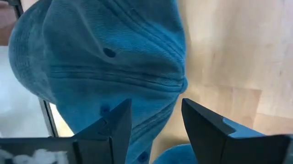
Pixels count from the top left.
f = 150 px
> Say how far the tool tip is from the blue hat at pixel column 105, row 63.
6 cm
